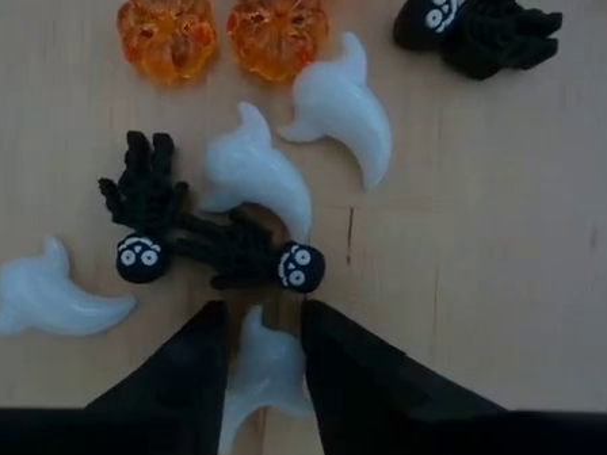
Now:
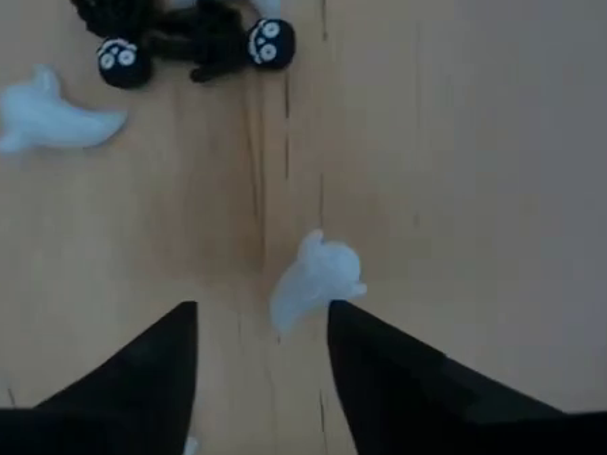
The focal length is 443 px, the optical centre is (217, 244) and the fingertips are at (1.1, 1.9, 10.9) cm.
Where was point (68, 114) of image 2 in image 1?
[70, 299]
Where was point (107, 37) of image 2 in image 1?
[132, 231]
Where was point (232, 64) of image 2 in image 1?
[258, 281]
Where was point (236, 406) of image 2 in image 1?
out of view
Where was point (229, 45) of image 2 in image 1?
[258, 261]
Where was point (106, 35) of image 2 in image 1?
[130, 227]
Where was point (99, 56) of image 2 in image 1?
[120, 250]
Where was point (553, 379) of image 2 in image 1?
out of view
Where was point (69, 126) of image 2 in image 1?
[69, 312]
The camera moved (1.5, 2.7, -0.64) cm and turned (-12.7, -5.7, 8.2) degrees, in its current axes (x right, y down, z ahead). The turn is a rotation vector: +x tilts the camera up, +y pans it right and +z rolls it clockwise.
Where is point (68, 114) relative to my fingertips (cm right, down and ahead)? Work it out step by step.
Match in image 1: (70, 299)
Lens distortion: small
Without the rotation = (70, 299) rotated by (12.7, 5.7, -8.2) degrees = (120, 217)
Shift in y = 217 - 114 = 103 px
Pixels from centre = 217 - 244 = -27 px
Depth = (focal length * move down - pixels from centre * move ahead) / shift = (443 * 2.7 - (-27) * (-0.64)) / 103 = (1196.1 - 17.28) / 103 = 1178.82 / 103 = 11.4 cm
Right of the camera = (x - centre x) * depth / focal length = (68 - 217) * 11.4 / 443 = -3.8 cm
Down from the camera = (y - centre y) * depth / focal length = (114 - 244) * 11.4 / 443 = -3.3 cm
From the fingertips = (right, down, depth) - fingertips = (-3.8, -3.3, 11.4) - (1.1, 1.9, 10.9) = (-4.9, -5.2, 0.5) cm
Between the fingers? no
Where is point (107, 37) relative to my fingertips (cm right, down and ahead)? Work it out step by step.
Match in image 1: (132, 231)
Lens distortion: small
Without the rotation = (132, 231) rotated by (12.7, 5.7, -8.2) degrees = (167, 141)
Shift in y = 141 - 37 = 104 px
Pixels from centre = 141 - 244 = -103 px
Depth = (focal length * move down - pixels from centre * move ahead) / shift = (443 * 2.7 - (-103) * (-0.64)) / 104 = (1196.1 - 65.92) / 104 = 1130.18 / 104 = 10.9 cm
Right of the camera = (x - centre x) * depth / focal length = (107 - 217) * 10.9 / 443 = -2.7 cm
Down from the camera = (y - centre y) * depth / focal length = (37 - 244) * 10.9 / 443 = -5.1 cm
From the fingertips = (right, down, depth) - fingertips = (-2.7, -5.1, 10.9) - (1.1, 1.9, 10.9) = (-3.8, -7.0, 0.0) cm
Between the fingers? no
